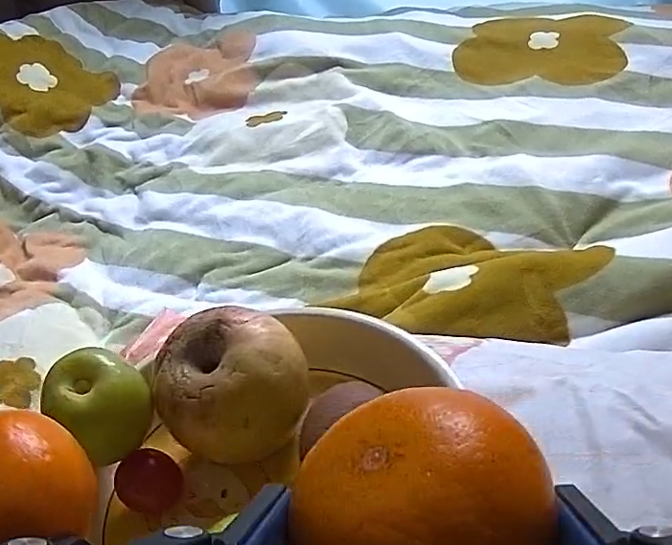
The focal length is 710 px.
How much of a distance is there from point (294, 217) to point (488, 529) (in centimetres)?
74.3

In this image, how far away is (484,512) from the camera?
111 millimetres

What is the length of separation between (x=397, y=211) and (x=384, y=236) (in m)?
0.046

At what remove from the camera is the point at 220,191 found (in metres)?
0.929

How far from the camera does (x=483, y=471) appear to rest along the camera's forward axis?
11.5cm

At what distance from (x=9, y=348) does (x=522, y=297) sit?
0.549 meters

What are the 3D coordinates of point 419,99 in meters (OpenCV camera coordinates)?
(0.113, -0.244, 0.980)

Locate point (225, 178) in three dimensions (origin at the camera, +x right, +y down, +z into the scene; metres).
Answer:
(-0.148, -0.126, 0.949)

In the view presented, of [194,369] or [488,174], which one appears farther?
[488,174]

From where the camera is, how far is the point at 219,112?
1.114 metres

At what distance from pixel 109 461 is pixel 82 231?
0.708m

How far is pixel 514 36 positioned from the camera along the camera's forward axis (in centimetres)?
104.5

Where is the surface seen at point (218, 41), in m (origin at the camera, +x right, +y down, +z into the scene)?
(-0.225, -0.431, 1.278)

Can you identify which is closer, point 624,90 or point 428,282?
point 428,282

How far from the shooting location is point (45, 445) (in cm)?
20.3

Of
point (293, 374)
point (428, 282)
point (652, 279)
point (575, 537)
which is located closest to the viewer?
point (575, 537)

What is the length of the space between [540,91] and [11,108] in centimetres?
83.7

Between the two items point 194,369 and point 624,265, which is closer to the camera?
point 194,369

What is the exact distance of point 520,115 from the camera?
0.895 metres

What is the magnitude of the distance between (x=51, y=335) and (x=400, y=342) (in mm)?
553

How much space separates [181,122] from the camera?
111.9 centimetres

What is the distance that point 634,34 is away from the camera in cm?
98.6

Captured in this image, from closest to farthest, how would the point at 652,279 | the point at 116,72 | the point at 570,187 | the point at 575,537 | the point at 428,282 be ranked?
1. the point at 575,537
2. the point at 652,279
3. the point at 428,282
4. the point at 570,187
5. the point at 116,72
